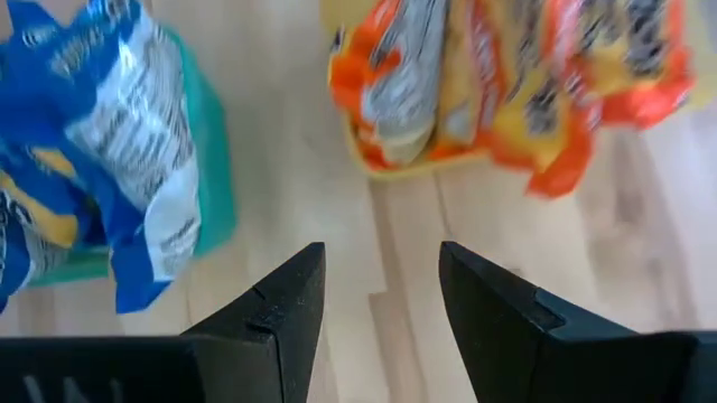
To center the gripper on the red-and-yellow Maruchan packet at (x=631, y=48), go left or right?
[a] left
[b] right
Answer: [b] right
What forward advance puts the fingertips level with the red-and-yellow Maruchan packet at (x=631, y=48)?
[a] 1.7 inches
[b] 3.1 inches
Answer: [b] 3.1 inches
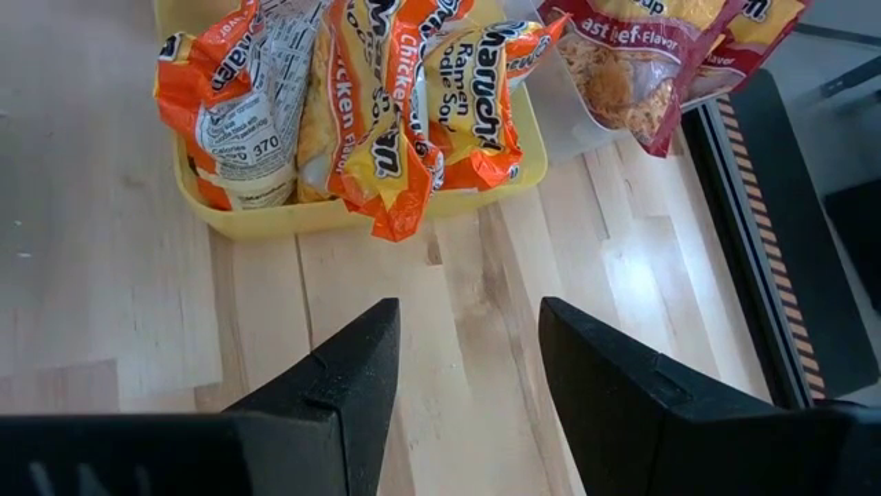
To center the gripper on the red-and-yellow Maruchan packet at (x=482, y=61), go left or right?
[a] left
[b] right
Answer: [b] right
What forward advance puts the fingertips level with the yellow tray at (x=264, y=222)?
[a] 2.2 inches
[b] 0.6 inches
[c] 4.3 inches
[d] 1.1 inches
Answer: [c] 4.3 inches
